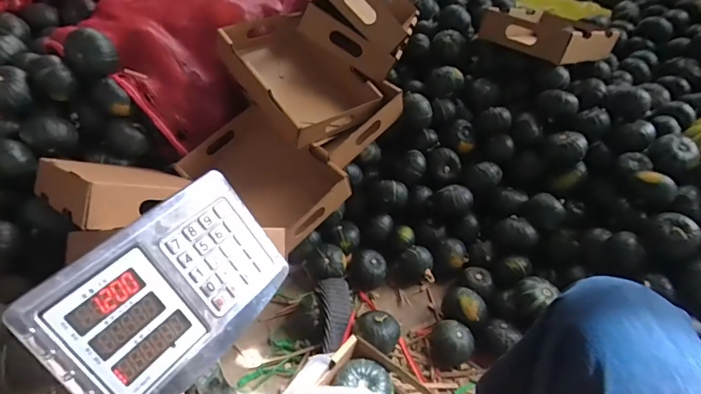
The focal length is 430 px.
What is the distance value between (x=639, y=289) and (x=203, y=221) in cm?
43.2

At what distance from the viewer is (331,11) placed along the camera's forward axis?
0.858m

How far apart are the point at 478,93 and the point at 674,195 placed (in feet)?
1.459

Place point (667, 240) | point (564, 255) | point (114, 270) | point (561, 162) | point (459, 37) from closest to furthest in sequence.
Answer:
point (114, 270) < point (667, 240) < point (564, 255) < point (561, 162) < point (459, 37)

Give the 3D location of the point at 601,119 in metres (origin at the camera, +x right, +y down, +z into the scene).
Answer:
(0.517, -0.160, 0.892)

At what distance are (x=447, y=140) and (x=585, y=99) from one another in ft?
1.040

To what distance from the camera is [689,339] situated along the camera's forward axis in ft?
1.176

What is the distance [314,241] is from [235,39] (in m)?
0.456

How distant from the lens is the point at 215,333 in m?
0.461

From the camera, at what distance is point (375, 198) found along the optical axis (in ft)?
3.014

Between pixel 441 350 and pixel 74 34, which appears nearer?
pixel 441 350

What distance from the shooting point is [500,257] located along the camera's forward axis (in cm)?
86.6

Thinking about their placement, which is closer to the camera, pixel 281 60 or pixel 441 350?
pixel 441 350

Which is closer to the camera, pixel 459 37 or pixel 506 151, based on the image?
pixel 506 151

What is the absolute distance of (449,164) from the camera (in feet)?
3.078

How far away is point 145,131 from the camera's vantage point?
3.012 ft

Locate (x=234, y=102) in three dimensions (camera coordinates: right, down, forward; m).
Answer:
(-0.252, -0.205, 0.941)

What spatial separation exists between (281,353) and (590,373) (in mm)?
529

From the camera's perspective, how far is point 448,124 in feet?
3.179

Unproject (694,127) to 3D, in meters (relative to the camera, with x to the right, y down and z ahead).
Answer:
(0.720, -0.145, 0.904)

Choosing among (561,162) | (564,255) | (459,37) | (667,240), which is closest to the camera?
(667,240)

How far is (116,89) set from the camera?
0.866 metres

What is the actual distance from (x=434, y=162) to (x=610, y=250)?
372 mm
